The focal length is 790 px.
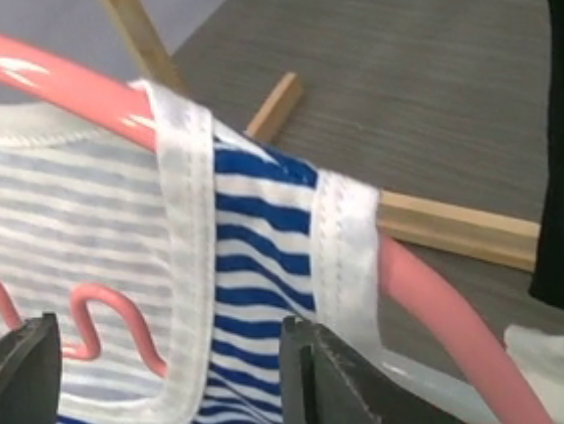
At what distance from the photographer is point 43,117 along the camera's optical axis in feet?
0.60

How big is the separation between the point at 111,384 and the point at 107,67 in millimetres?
737

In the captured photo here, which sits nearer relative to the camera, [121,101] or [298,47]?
[121,101]

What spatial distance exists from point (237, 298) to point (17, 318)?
91mm

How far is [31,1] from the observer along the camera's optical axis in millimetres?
815

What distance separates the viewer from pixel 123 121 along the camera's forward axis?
0.16 meters

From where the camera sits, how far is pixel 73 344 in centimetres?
23.0

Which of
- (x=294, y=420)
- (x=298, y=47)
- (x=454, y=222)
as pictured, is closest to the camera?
(x=294, y=420)

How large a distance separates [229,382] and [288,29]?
27.20 inches

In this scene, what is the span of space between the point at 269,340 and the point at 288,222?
0.04m

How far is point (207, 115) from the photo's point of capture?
158 mm

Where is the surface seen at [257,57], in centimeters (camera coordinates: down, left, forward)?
(-16.1, 2.7, 83.4)

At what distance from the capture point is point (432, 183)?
0.65 meters

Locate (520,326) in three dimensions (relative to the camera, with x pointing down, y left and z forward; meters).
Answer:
(0.076, -0.157, 0.540)

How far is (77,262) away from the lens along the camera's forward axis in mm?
207

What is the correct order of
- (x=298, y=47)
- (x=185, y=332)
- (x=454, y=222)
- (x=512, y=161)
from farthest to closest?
(x=298, y=47) > (x=512, y=161) > (x=454, y=222) > (x=185, y=332)

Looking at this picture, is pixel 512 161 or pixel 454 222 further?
pixel 512 161

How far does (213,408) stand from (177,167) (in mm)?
81

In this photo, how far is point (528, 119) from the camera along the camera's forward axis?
2.157 feet

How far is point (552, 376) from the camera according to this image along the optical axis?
0.48 m

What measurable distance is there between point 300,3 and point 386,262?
75.0 centimetres

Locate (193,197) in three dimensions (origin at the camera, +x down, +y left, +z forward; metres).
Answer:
(-0.003, 0.019, 0.162)
